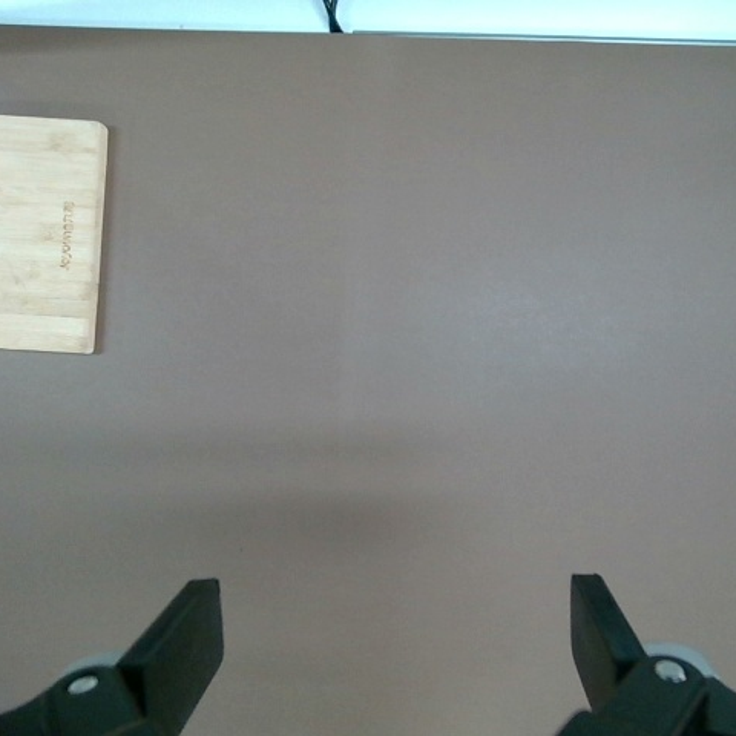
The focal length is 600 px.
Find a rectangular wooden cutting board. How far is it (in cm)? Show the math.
Position in the image: (22, 177)
Edges: (11, 349), (25, 119)
Span in pixels = √((25 - 11)² + (349 - 119)²) = 230 px
Actual span ≈ 23.8 cm
Distance = focal length · actual span / span in pixels = 600 · 23.8 / 230 = 62.1 cm
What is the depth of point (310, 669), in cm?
61.6
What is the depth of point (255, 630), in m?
0.616
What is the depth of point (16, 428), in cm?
61.9
